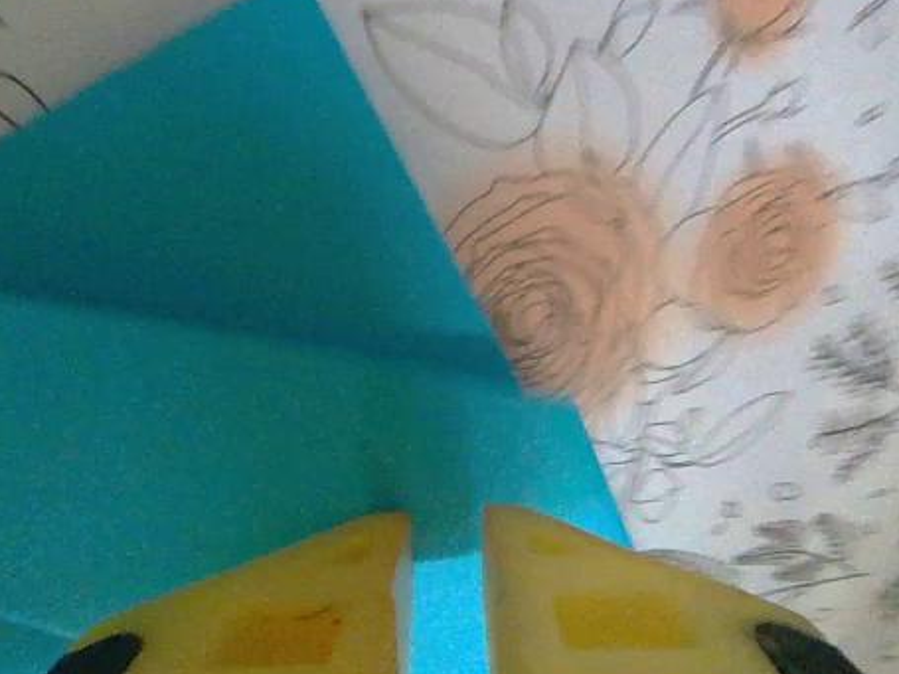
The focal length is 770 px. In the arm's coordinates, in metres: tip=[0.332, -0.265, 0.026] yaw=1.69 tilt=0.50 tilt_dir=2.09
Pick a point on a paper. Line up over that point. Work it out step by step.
Paper: pixel (732, 34)
Spot straight below the gripper: (432, 527)
Offset right in the picture ≈ 0.048 m
Offset up in the picture ≈ 0.060 m
Picture right, in the arm's axes = (cos(yaw), sin(yaw)) = (cos(1.69), sin(1.69)) = (-0.119, 0.993)
Picture up, in the arm's axes = (-sin(yaw), cos(yaw)) = (-0.993, -0.119)
Move = offset right × picture right + offset up × picture up = 0.048 × (-0.119, 0.993) + 0.060 × (-0.993, -0.119) = (-0.065, 0.041) m
Target = tip + move = (0.332, -0.265) + (-0.065, 0.041) = (0.267, -0.224) m
Distance to move = √((-0.065)² + 0.041²) = 0.077 m
Lined up before the move (within 0.02 m)? 0.077 ≥ 0.02, so no
